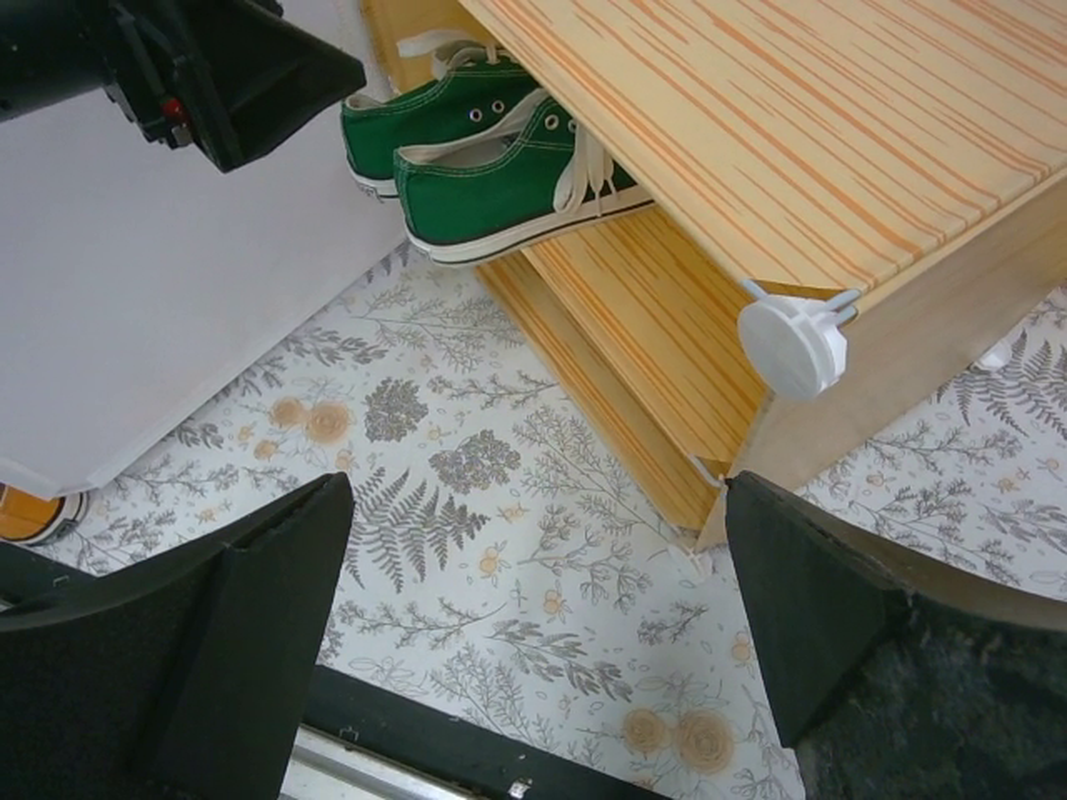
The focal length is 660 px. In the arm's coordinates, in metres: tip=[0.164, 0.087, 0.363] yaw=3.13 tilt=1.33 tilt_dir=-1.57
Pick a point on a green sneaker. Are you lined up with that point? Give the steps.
Green sneaker: pixel (530, 179)
Spot straight below the gripper: (586, 652)
Gap right in the image ~ -0.019 m
Gap up in the image ~ 0.263 m
Image right, in the arm's axes = (cos(yaw), sin(yaw)) = (cos(3.13), sin(3.13)) = (-1.000, 0.012)
Image up, in the arm's axes = (-sin(yaw), cos(yaw)) = (-0.012, -1.000)
Move = gap right * image right + gap up * image up = -0.019 * (-1.000, 0.012) + 0.263 * (-0.012, -1.000) = (0.016, -0.263) m
Goal = tip + move = (0.164, 0.087) + (0.016, -0.263) = (0.180, -0.176) m
Length of the move = sqrt(0.016**2 + (-0.263)**2) = 0.263 m
Lined up (within 0.02 m)? 0.263 >= 0.02, so no
